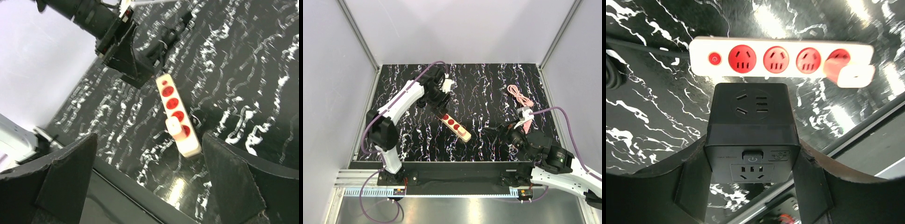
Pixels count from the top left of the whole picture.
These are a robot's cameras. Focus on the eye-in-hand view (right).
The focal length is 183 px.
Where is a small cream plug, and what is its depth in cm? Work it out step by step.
Pixel: (849, 74)
Edge pixels: (845, 87), (850, 64)
Size in pixels = sqrt((850 - 845)**2 + (87 - 64)**2) = 24 px
True size ~ 2.8 cm
Distance from the camera = focal length * true size / size in pixels = 183 * 2.8 / 24 = 21.3 cm
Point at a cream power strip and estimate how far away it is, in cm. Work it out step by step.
Pixel: (781, 58)
Edge pixels: (690, 56), (873, 66)
Size in pixels = sqrt((873 - 690)**2 + (66 - 56)**2) = 183 px
True size ~ 22.5 cm
Distance from the camera = focal length * true size / size in pixels = 183 * 22.5 / 183 = 22.5 cm
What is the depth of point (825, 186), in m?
0.077
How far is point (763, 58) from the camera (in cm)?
23.9
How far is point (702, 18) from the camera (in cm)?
23.4
